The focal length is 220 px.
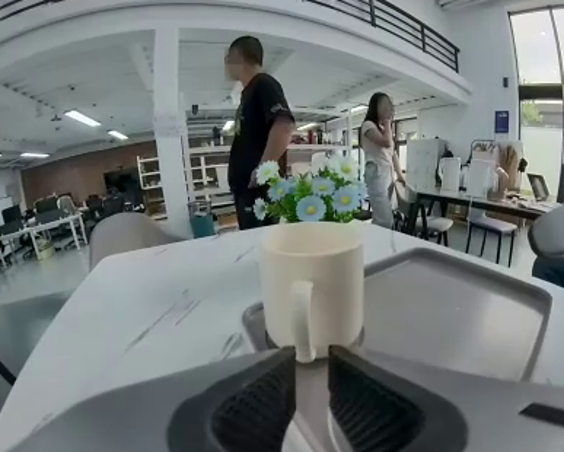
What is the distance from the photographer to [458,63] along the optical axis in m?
3.382

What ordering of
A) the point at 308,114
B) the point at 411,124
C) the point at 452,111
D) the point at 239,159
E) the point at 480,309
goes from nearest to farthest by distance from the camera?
1. the point at 480,309
2. the point at 239,159
3. the point at 308,114
4. the point at 452,111
5. the point at 411,124

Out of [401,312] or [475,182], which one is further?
[475,182]

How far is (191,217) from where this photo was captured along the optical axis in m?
2.058

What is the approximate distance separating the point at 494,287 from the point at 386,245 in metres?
0.237

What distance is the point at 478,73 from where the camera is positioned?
306.3 centimetres

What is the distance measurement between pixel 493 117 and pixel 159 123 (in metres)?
5.581

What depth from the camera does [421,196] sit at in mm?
1445

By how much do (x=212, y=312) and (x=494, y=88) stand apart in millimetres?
5816

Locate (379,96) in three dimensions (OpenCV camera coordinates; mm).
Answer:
(825, -1157, 1689)

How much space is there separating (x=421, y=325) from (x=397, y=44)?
385.6cm

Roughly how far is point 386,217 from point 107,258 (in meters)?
2.000

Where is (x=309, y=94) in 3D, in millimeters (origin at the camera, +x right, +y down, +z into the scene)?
(539, -2893, 4448)

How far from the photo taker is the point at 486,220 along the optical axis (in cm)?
165.2

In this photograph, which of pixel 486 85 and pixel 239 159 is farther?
pixel 486 85

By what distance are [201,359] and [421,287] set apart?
0.276 metres

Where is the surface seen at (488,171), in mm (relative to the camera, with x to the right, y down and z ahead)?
(1312, -383, 1049)

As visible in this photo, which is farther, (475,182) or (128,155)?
(128,155)

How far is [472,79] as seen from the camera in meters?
3.213

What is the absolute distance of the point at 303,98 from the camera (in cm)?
467.4

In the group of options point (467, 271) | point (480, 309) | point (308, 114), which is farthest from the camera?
point (308, 114)

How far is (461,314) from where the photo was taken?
0.186 metres

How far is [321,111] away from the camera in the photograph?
250.1cm
